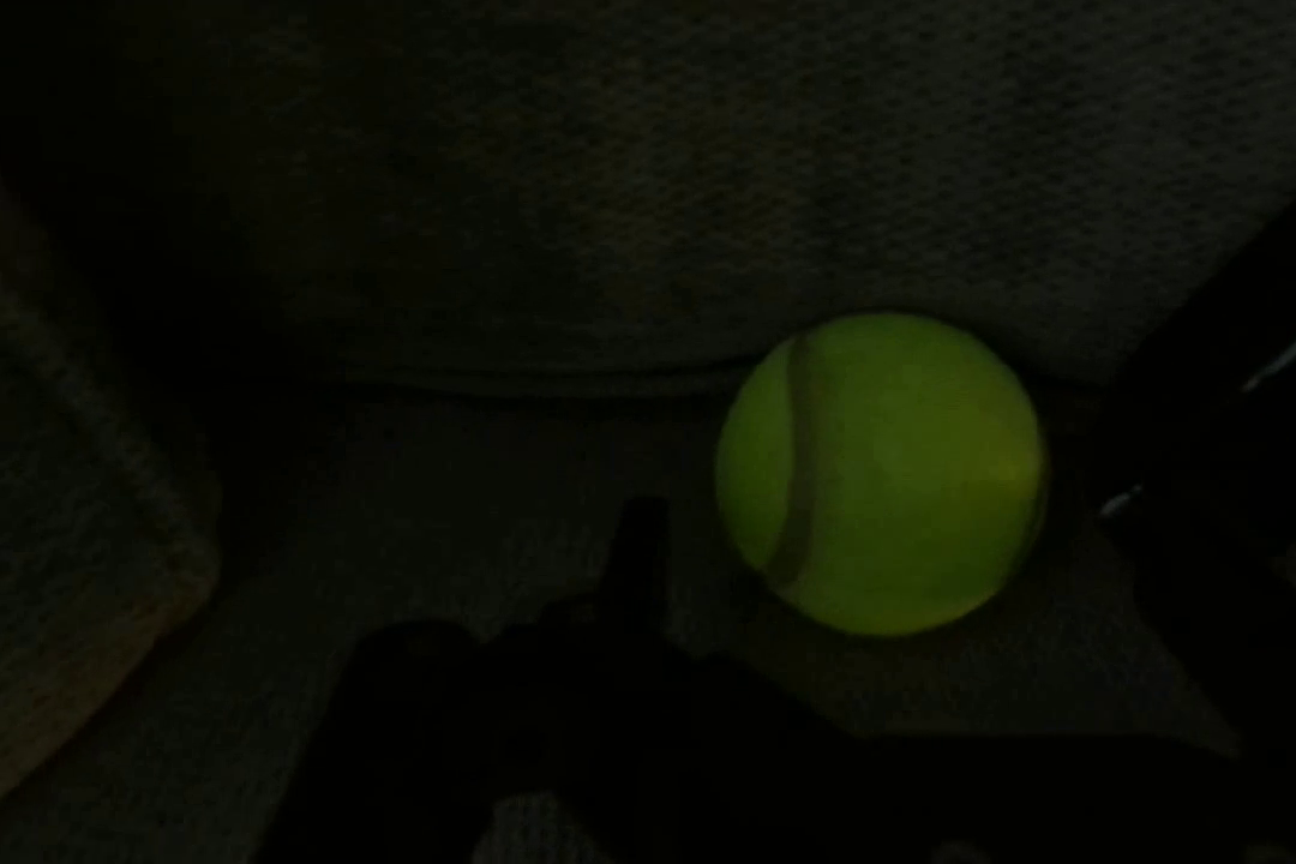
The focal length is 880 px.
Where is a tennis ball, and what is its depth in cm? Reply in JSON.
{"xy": [881, 472], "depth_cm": 14.5}
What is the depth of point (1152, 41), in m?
0.136
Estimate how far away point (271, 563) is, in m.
0.185
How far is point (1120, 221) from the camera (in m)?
0.151
